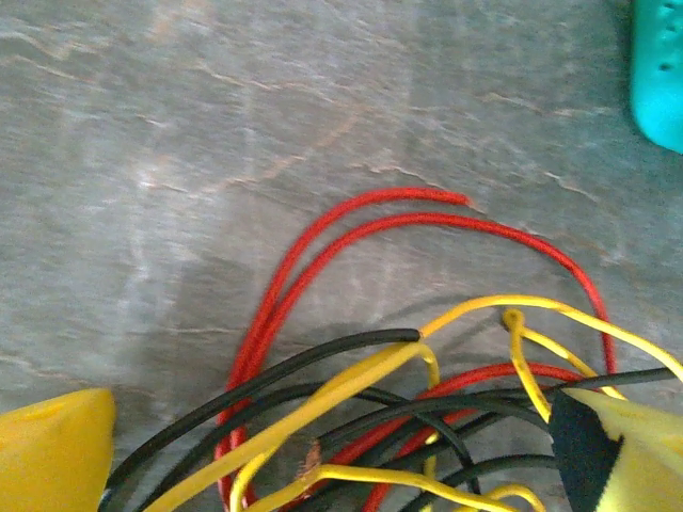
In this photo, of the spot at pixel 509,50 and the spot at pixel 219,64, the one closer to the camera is the spot at pixel 219,64.
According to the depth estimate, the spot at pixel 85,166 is 9.8 centimeters from the camera.
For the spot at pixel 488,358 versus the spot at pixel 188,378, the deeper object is the spot at pixel 488,358.
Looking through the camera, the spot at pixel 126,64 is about 10.2 centimeters away.
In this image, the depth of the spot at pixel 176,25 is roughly 10.7 centimeters.
